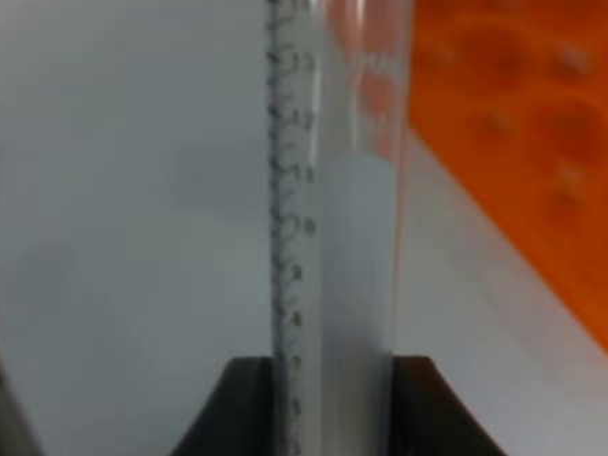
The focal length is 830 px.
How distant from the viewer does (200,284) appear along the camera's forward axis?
367 mm

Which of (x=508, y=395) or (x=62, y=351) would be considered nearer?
(x=508, y=395)

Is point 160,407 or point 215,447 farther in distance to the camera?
point 160,407

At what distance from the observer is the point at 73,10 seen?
0.426m

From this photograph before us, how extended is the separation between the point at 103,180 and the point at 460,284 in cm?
17.5

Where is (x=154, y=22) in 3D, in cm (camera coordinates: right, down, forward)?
(-7.4, -10.1, 41.0)

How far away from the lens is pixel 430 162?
1.157 ft

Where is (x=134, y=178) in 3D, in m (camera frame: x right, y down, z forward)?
(-0.079, -0.023, 0.390)

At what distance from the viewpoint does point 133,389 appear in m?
0.363

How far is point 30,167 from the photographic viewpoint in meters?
0.408

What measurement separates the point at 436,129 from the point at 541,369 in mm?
99

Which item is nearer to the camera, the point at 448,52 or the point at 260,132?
the point at 448,52

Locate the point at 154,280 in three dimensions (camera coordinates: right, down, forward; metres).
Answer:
(-0.067, 0.023, 0.374)

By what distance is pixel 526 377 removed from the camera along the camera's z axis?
0.319m

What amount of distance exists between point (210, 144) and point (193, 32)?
60mm

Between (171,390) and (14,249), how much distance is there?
4.27 inches

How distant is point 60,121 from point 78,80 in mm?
23

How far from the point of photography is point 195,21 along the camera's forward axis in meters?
0.404

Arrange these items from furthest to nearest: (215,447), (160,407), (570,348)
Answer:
(160,407) → (570,348) → (215,447)

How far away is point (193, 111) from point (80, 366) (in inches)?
4.98

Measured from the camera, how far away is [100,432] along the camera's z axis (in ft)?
1.188

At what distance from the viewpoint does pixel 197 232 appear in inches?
14.74

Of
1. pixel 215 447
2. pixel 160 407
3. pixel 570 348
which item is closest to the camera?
pixel 215 447
